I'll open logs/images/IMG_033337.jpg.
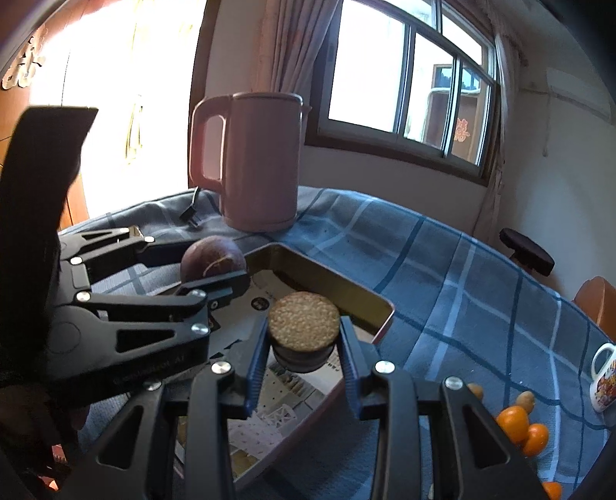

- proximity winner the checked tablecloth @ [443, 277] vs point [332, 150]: The checked tablecloth @ [443, 277].
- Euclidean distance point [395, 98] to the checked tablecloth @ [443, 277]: 54.4 inches.
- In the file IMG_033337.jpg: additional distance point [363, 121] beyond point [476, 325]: 36.5 inches.
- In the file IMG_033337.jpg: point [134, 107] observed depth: 33.8 inches.
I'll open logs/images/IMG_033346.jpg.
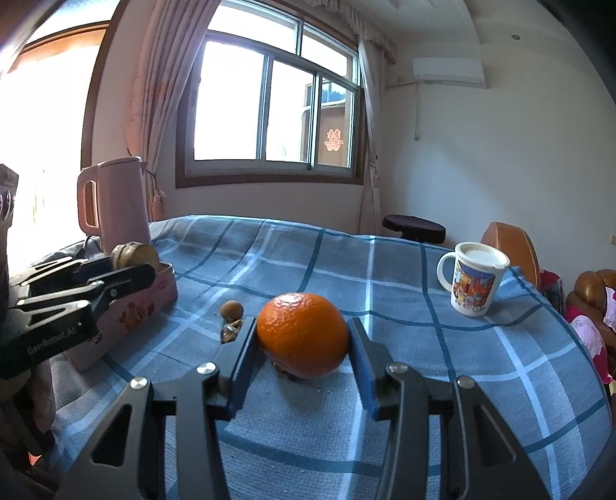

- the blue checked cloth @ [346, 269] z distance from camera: 16.2 inches.
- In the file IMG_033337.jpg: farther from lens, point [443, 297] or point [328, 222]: Point [328, 222].
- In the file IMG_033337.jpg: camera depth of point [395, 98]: 43.7 inches.
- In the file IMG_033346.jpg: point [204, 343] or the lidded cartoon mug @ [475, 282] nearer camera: Point [204, 343].
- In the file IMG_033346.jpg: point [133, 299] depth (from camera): 9.0 inches.
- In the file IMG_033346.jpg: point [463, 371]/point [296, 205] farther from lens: Point [296, 205].
